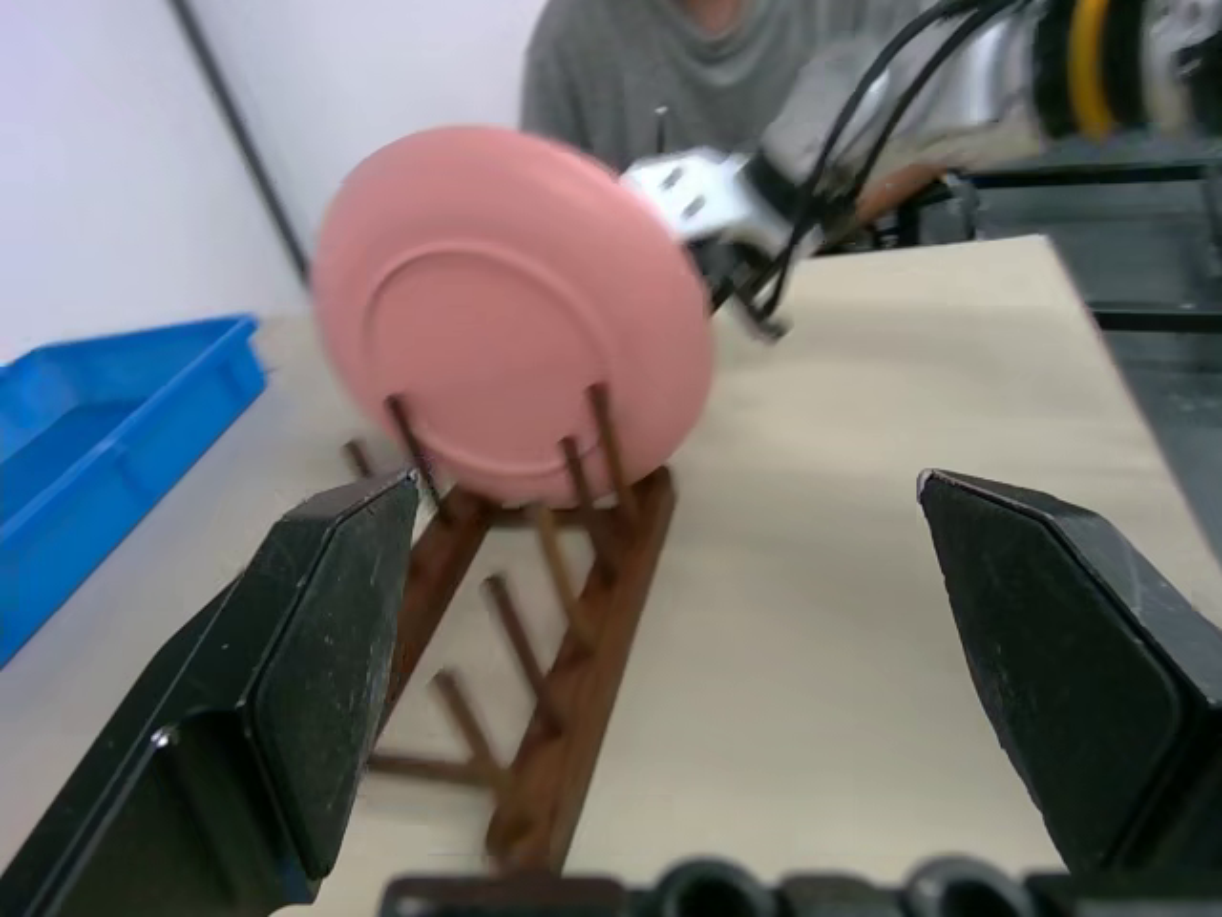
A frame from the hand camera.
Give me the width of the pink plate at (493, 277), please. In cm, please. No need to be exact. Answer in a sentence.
For the pink plate at (493, 277), the width is 18 centimeters.
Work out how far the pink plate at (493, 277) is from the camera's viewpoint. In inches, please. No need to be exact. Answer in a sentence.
Along the camera's viewing axis, the pink plate at (493, 277) is 12 inches out.
